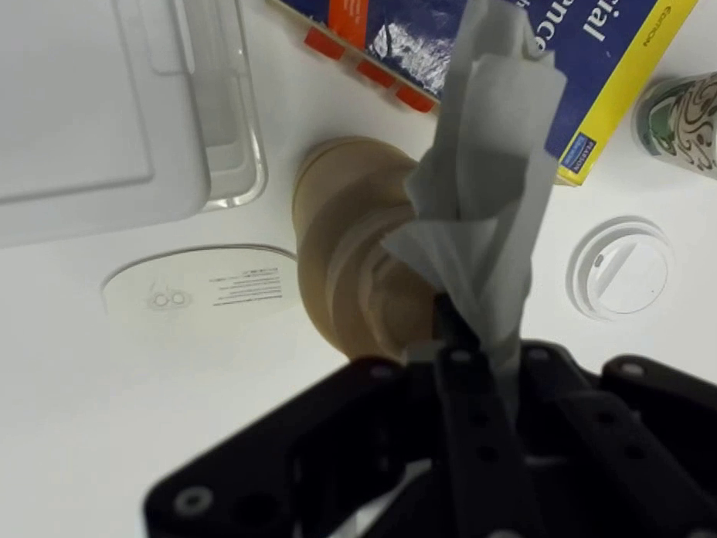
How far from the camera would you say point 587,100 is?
381mm

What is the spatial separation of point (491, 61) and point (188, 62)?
0.183 m

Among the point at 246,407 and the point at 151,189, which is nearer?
the point at 151,189

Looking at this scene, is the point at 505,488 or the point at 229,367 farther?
the point at 229,367

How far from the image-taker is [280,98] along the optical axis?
15.74 inches

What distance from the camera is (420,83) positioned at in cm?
36.6

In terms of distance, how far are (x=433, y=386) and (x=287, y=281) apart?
0.326 m

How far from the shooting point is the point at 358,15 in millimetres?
351

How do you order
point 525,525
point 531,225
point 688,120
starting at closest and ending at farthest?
point 525,525, point 531,225, point 688,120

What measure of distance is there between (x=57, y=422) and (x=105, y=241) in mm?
161

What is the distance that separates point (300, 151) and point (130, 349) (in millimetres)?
204

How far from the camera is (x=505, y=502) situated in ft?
0.248

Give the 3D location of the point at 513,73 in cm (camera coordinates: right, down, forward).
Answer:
(3.9, -5.0, 14.4)

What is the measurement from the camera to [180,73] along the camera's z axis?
27.6 centimetres

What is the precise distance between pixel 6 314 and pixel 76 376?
69 millimetres

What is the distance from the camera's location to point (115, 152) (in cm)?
28.3

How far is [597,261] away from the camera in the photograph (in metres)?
0.449

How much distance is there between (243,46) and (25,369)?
316 millimetres

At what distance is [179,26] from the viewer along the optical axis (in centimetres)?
27.2

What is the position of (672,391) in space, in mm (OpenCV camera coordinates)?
(62, 24, 112)

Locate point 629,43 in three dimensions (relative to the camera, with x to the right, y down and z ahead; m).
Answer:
(0.179, -0.149, 0.374)

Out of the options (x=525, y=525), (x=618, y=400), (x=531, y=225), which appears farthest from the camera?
(x=531, y=225)

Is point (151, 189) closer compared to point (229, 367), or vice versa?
point (151, 189)
